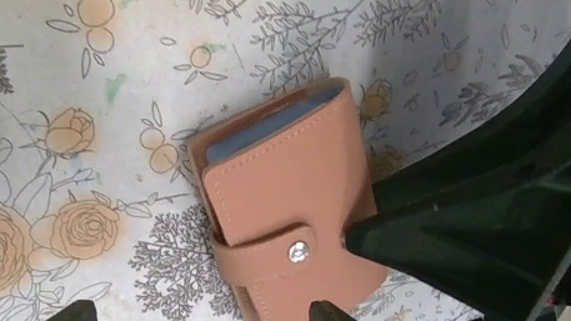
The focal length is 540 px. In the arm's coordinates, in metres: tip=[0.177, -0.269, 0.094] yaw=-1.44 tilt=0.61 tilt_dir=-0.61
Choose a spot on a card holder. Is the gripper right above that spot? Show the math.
Card holder: pixel (278, 160)
Going straight down, the gripper lands at: (118, 202)
Gap right in the image ≈ 0.059 m
Gap up in the image ≈ 0.016 m
Image right, in the arm's axes = (cos(yaw), sin(yaw)) = (cos(-1.44), sin(-1.44)) = (0.130, -0.991)
Image up, in the arm's axes = (-sin(yaw), cos(yaw)) = (0.991, 0.130)
Move = gap right * image right + gap up * image up = 0.059 * (0.130, -0.991) + 0.016 * (0.991, 0.130) = (0.024, -0.056) m
Goal = tip + move = (0.177, -0.269) + (0.024, -0.056) = (0.201, -0.325) m
Distance to move = sqrt(0.024^2 + (-0.056)^2) = 0.061 m
Lined up (within 0.02 m)? 0.061 >= 0.02, so no
